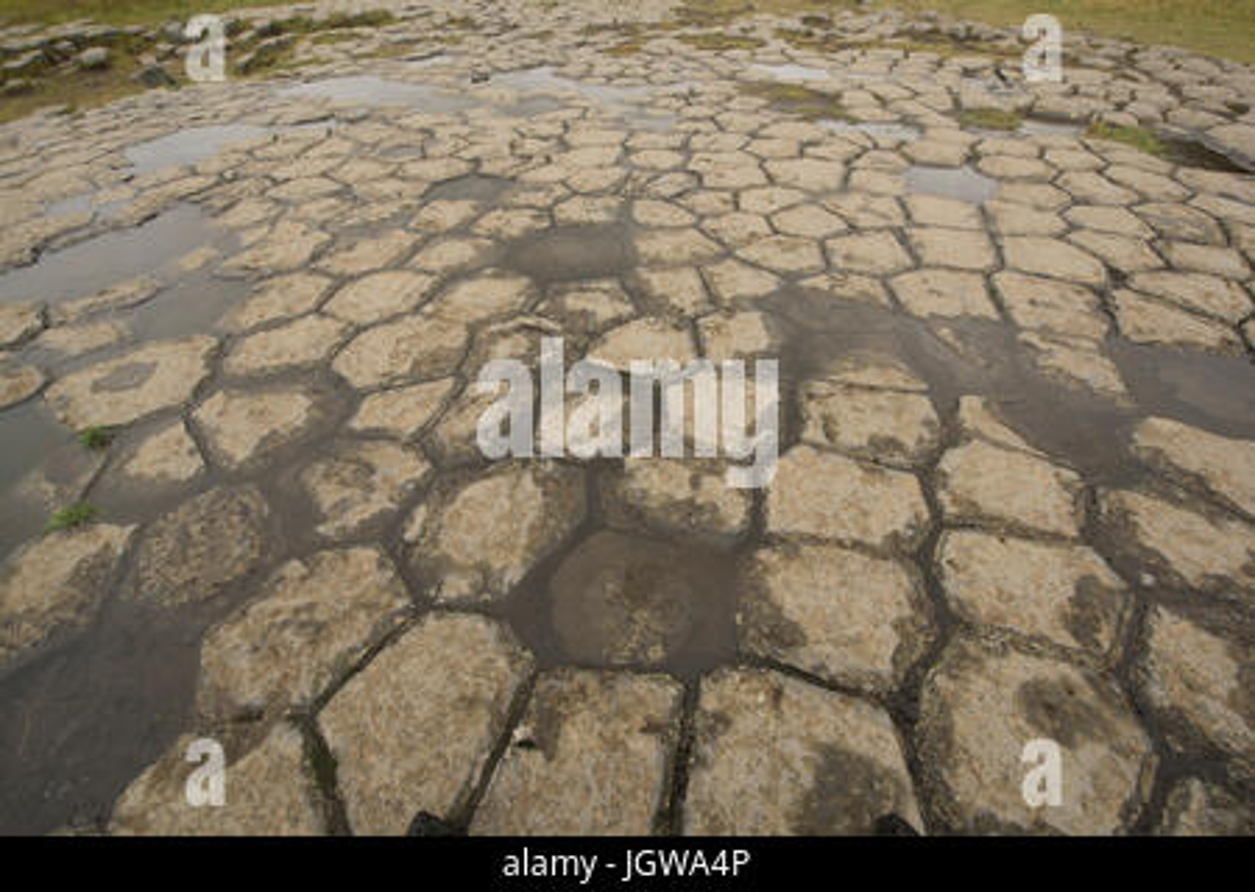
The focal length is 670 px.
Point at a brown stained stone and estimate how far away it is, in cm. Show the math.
Location: (790, 762)
Edges: (695, 745), (910, 781)
Size in pixels = √((910 - 695)² + (781 - 745)²) = 218 px
Real size ≈ 38.0 cm
Depth = focal length · real size / size in pixels = 670 · 38.0 / 218 = 116.8 cm
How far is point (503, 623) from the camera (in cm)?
135.5
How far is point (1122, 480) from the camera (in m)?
1.584
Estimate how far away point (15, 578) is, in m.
1.456
